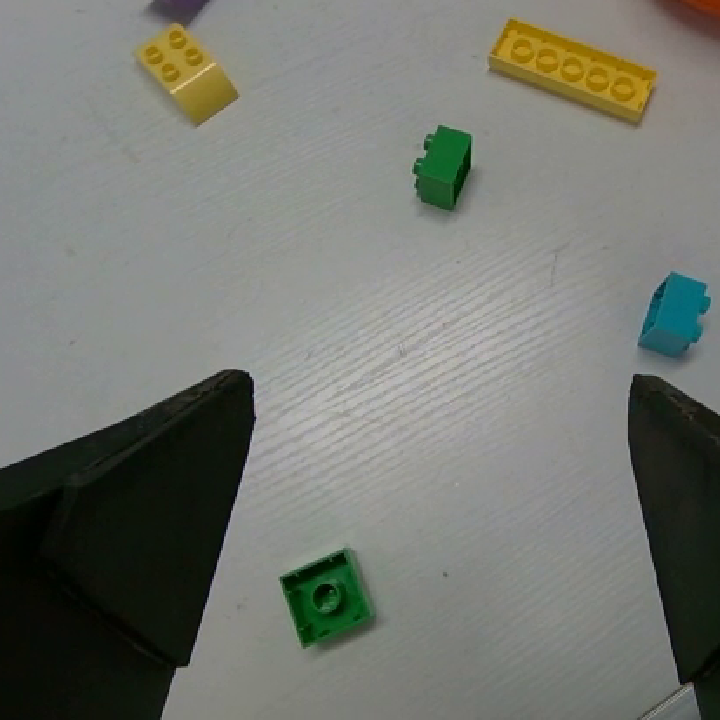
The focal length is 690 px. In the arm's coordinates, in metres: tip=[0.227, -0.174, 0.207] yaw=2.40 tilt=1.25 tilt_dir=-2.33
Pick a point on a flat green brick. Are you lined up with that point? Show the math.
Flat green brick: at (326, 599)
Spot straight below the gripper: (436, 488)
Offset right in the image ≈ -0.049 m
Offset up in the image ≈ -0.050 m
Image right, in the arm's axes = (cos(yaw), sin(yaw)) = (cos(2.40), sin(2.40)) = (-0.737, 0.675)
Image up, in the arm's axes = (-sin(yaw), cos(yaw)) = (-0.675, -0.737)
Move = offset right × image right + offset up × image up = -0.049 × (-0.737, 0.675) + (-0.050) × (-0.675, -0.737) = (0.070, 0.004) m
Target = tip + move = (0.227, -0.174) + (0.070, 0.004) = (0.297, -0.170) m
Distance to move = √(0.070² + 0.004²) = 0.070 m
Lined up (within 0.02 m)? 0.070 ≥ 0.02, so no
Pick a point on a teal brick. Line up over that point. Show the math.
Teal brick: at (675, 313)
Spot straight below the gripper: (436, 488)
Offset right in the image ≈ 0.115 m
Offset up in the image ≈ 0.079 m
Image right, in the arm's axes = (cos(yaw), sin(yaw)) = (cos(2.40), sin(2.40)) = (-0.737, 0.675)
Image up, in the arm's axes = (-sin(yaw), cos(yaw)) = (-0.675, -0.737)
Move = offset right × image right + offset up × image up = 0.115 × (-0.737, 0.675) + 0.079 × (-0.675, -0.737) = (-0.138, 0.019) m
Target = tip + move = (0.227, -0.174) + (-0.138, 0.019) = (0.089, -0.155) m
Distance to move = √((-0.138)² + 0.019²) = 0.139 m
Lined up before moving (within 0.02 m)? 0.139 ≥ 0.02, so no
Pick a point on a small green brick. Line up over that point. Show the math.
Small green brick: at (444, 166)
Spot straight below the gripper: (436, 488)
Offset right in the image ≈ 0.002 m
Offset up in the image ≈ 0.159 m
Image right, in the arm's axes = (cos(yaw), sin(yaw)) = (cos(2.40), sin(2.40)) = (-0.737, 0.675)
Image up, in the arm's axes = (-sin(yaw), cos(yaw)) = (-0.675, -0.737)
Move = offset right × image right + offset up × image up = 0.002 × (-0.737, 0.675) + 0.159 × (-0.675, -0.737) = (-0.109, -0.116) m
Target = tip + move = (0.227, -0.174) + (-0.109, -0.116) = (0.118, -0.290) m
Distance to move = √((-0.109)² + (-0.116)²) = 0.159 m
Lined up before moving (within 0.02 m)? 0.159 ≥ 0.02, so no
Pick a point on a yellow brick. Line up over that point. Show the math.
Yellow brick: at (186, 70)
Spot straight below the gripper: (436, 488)
Offset right in the image ≈ -0.146 m
Offset up in the image ≈ 0.227 m
Image right, in the arm's axes = (cos(yaw), sin(yaw)) = (cos(2.40), sin(2.40)) = (-0.737, 0.675)
Image up, in the arm's axes = (-sin(yaw), cos(yaw)) = (-0.675, -0.737)
Move = offset right × image right + offset up × image up = -0.146 × (-0.737, 0.675) + 0.227 × (-0.675, -0.737) = (-0.046, -0.266) m
Target = tip + move = (0.227, -0.174) + (-0.046, -0.266) = (0.181, -0.440) m
Distance to move = √((-0.046)² + (-0.266)²) = 0.270 m
Lined up before moving (within 0.02 m)? 0.270 ≥ 0.02, so no
